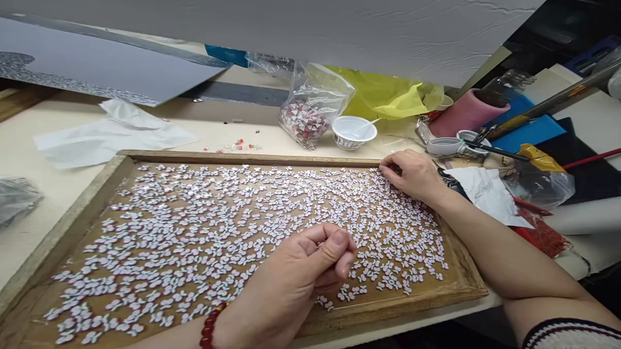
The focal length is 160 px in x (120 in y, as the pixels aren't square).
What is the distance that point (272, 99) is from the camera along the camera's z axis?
40.1cm

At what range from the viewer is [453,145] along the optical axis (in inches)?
11.12

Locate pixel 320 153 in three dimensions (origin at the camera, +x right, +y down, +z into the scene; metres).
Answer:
(0.021, -0.054, 0.314)

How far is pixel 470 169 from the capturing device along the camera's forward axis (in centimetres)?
27.2

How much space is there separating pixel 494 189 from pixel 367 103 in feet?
1.11

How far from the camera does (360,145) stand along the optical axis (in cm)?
30.1

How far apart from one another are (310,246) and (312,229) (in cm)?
2.1

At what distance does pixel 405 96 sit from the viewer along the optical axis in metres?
0.23

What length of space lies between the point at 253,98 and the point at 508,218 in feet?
1.97

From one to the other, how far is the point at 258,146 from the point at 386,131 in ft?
0.93

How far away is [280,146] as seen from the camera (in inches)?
12.61

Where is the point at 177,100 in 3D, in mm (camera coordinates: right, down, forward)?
(-252, -194, 378)

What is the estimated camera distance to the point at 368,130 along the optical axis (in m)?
0.31

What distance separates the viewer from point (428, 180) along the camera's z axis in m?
0.20

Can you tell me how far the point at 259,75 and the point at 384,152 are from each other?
0.42 metres

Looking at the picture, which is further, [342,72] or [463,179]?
[342,72]

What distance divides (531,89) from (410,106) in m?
0.32

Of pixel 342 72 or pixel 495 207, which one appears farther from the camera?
pixel 342 72

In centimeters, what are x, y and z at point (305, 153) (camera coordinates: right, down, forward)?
(-0.6, -5.2, 31.3)

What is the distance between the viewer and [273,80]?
1.466 ft
